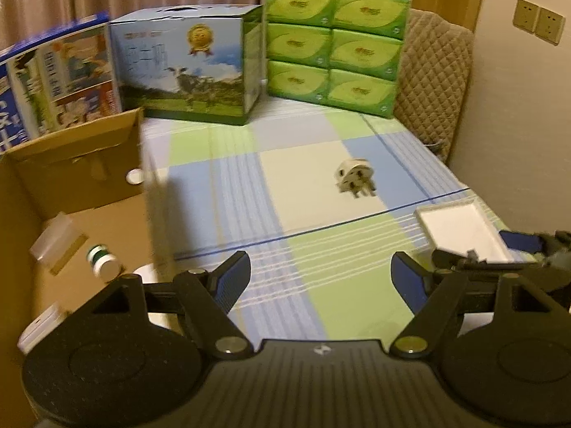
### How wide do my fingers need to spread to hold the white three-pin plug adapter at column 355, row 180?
5.3 cm

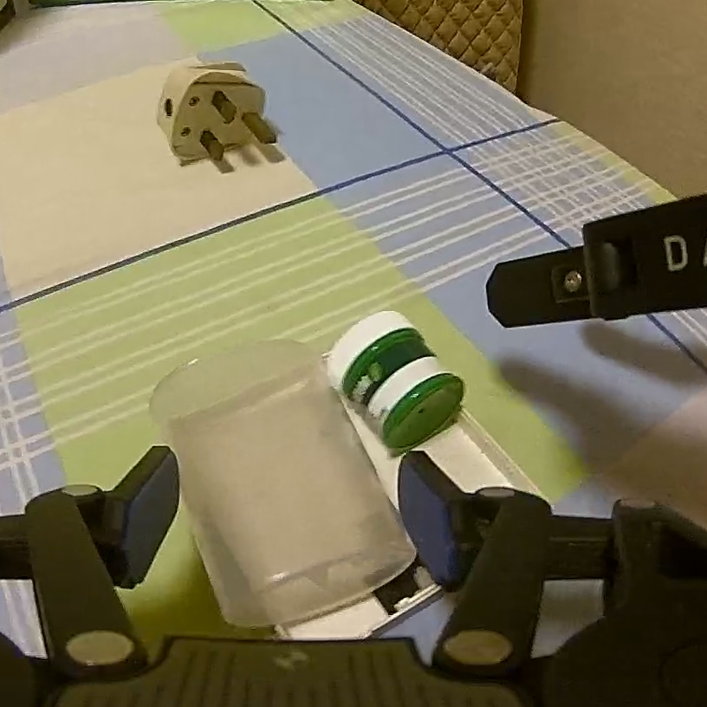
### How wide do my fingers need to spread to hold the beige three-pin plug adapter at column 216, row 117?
5.4 cm

